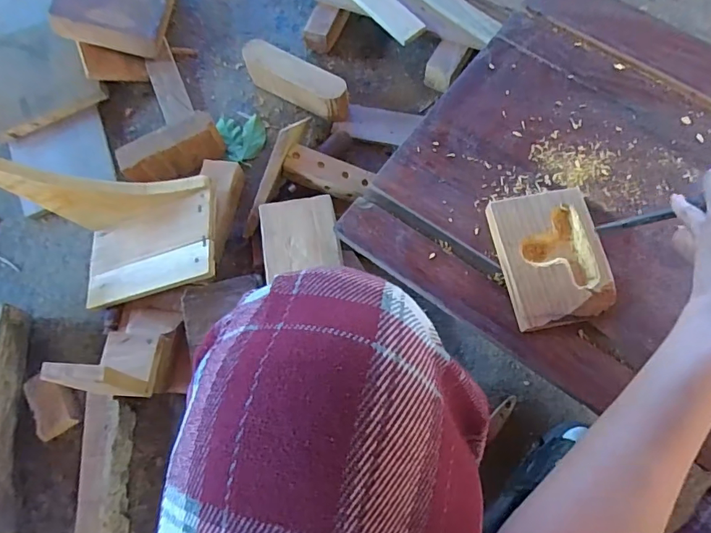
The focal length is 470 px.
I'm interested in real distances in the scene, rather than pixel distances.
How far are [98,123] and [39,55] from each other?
0.15 metres

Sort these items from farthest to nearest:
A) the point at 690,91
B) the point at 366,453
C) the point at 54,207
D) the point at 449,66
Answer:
the point at 449,66, the point at 54,207, the point at 690,91, the point at 366,453

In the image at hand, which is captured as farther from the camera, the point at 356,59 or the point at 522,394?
the point at 356,59

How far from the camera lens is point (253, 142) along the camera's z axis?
804 millimetres

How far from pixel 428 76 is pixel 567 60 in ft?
0.83

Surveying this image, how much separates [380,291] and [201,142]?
648mm

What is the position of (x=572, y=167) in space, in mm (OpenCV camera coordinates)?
(261, -119, 548)

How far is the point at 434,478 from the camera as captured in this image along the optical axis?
170mm

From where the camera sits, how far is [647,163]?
544 mm

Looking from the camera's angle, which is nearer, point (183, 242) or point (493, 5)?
point (183, 242)

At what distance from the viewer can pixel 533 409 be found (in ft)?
2.07

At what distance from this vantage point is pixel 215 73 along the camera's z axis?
0.87 m

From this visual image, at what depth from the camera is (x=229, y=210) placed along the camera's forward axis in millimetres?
734

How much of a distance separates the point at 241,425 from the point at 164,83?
2.756ft

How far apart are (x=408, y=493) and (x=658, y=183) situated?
0.54 metres

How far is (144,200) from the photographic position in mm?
692

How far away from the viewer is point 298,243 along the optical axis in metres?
0.65

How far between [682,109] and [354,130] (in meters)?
0.47

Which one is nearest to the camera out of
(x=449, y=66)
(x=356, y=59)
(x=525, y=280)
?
(x=525, y=280)

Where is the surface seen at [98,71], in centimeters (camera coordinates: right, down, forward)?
(-43.5, -33.1, 83.0)

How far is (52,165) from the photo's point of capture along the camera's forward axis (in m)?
0.80

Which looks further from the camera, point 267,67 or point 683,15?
point 683,15

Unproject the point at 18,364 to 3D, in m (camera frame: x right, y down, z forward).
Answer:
(-0.447, 0.130, 0.657)
